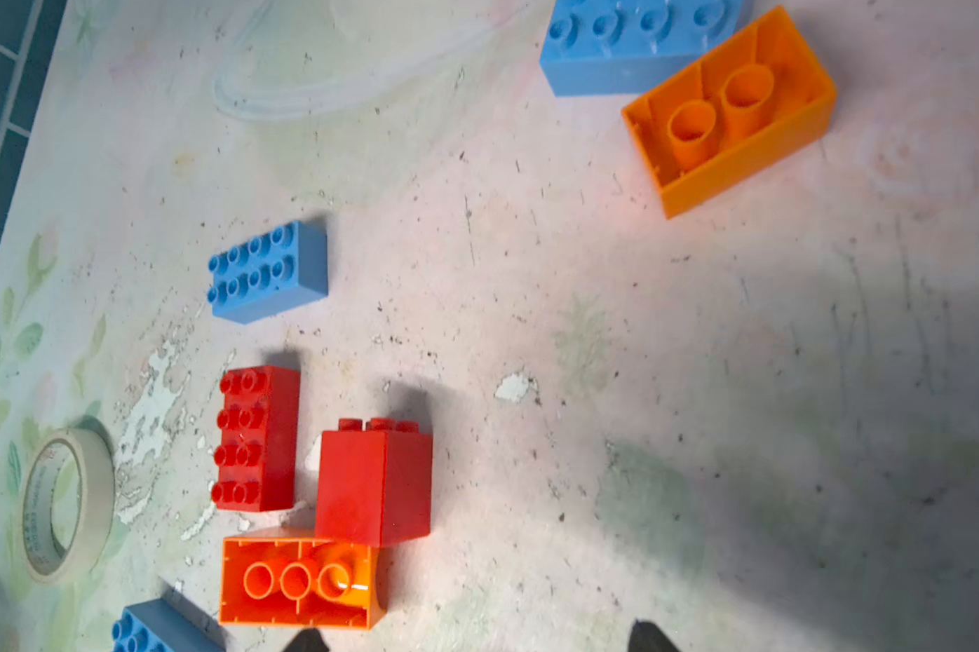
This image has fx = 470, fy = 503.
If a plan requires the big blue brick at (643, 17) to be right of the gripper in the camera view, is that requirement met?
Yes.

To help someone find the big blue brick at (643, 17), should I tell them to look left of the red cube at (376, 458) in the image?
No.

